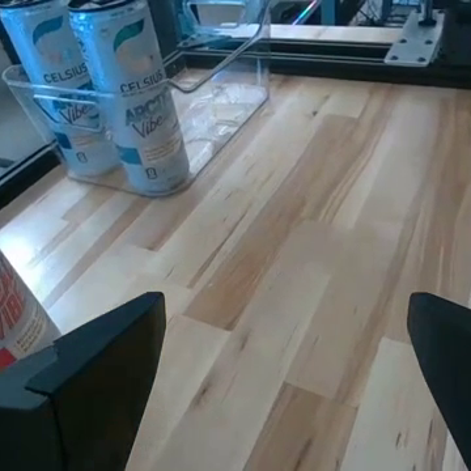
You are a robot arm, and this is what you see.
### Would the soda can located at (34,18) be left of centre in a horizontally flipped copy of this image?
no

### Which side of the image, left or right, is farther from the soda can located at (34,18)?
right

